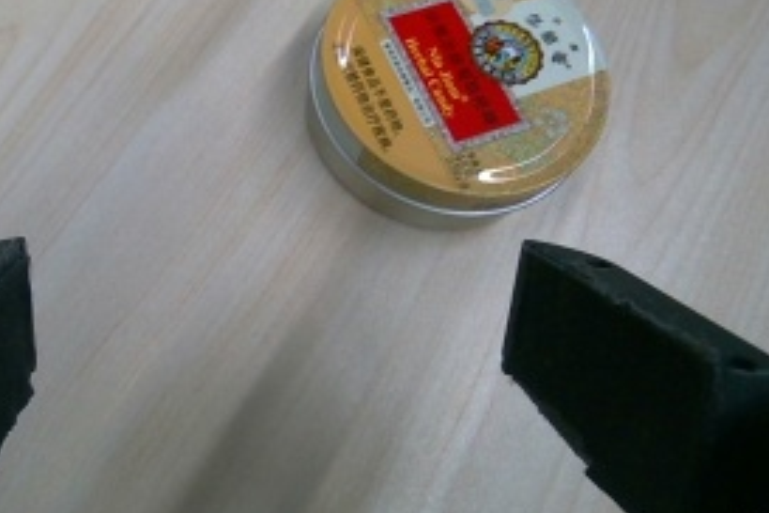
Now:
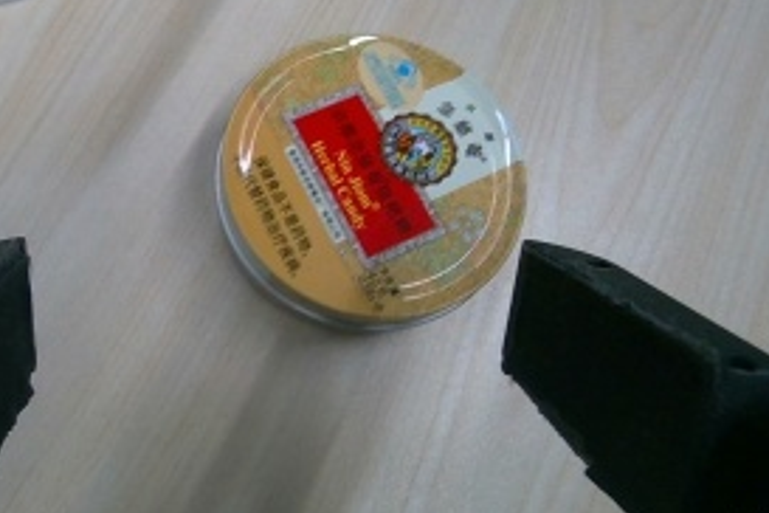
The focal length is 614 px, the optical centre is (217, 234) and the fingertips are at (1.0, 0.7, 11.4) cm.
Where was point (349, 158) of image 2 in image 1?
[441, 54]
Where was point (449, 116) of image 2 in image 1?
[536, 27]
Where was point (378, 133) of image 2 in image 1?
[469, 36]
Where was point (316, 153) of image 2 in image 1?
[410, 48]
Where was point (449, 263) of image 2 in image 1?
[532, 154]
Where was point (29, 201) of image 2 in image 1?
[127, 88]
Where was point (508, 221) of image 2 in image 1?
[590, 121]
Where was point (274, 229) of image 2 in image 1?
[369, 110]
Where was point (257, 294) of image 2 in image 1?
[339, 186]
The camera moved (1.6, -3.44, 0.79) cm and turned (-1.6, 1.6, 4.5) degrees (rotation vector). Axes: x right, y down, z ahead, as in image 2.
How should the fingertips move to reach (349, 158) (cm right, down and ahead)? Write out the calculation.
Same point in image 1: (441, 54)
Lens distortion: small
Without the rotation = (441, 54) rotated by (1.6, -1.6, -4.5) degrees = (408, 21)
Parallax in y = 21 - 158 = -137 px
Pixels from centre = 21 - 234 = -213 px
Depth = (focal length · move down - pixels from centre · move ahead) / parallax = (614 · (-3.44) - (-213) · 0.79) / (-137) = (-2112.16 - (-168.27)) / (-137) = -1943.89 / (-137) = 14.2 cm
Right of the camera = (x - centre x) · depth / focal length = (349 - 217) · 14.2 / 614 = 3.1 cm
Down from the camera = (y - centre y) · depth / focal length = (158 - 234) · 14.2 / 614 = -1.8 cm
Offset = (right, down, depth) - fingertips = (3.1, -1.8, 14.2) - (1.0, 0.7, 11.4) = (2.1, -2.5, 2.8) cm
Between the fingers? no
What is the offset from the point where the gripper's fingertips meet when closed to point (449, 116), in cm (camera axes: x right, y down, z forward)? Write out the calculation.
Same point in image 1: (536, 27)
Lens distortion: small
Without the rotation = (536, 27) rotated by (1.6, -1.6, -4.5) degrees = (500, -13)
Parallax in y = -13 - 116 = -129 px
Pixels from centre = -13 - 234 = -247 px
Depth = (focal length · move down - pixels from centre · move ahead) / parallax = (614 · (-3.44) - (-247) · 0.79) / (-129) = (-2112.16 - (-195.13)) / (-129) = -1917.03 / (-129) = 14.9 cm
Right of the camera = (x - centre x) · depth / focal length = (449 - 217) · 14.9 / 614 = 5.6 cm
Down from the camera = (y - centre y) · depth / focal length = (116 - 234) · 14.9 / 614 = -2.9 cm
Offset = (right, down, depth) - fingertips = (5.6, -2.9, 14.9) - (1.0, 0.7, 11.4) = (4.6, -3.6, 3.5) cm
Between the fingers? no
